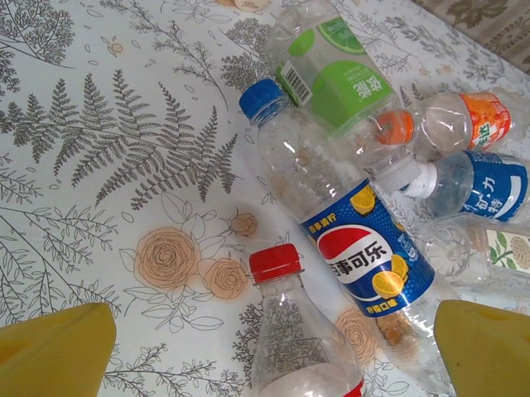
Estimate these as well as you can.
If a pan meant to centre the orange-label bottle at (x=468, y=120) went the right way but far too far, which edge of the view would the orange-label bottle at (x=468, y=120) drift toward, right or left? left
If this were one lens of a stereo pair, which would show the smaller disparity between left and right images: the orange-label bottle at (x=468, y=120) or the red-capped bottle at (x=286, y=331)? the orange-label bottle
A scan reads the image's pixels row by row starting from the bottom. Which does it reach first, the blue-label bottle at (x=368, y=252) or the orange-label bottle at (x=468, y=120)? the blue-label bottle
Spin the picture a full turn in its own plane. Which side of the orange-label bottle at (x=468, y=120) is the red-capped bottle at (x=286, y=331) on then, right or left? left
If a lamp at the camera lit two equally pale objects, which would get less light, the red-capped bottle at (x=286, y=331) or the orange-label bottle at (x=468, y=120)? the orange-label bottle
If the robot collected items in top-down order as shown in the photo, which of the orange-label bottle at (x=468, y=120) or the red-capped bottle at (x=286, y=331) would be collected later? the red-capped bottle
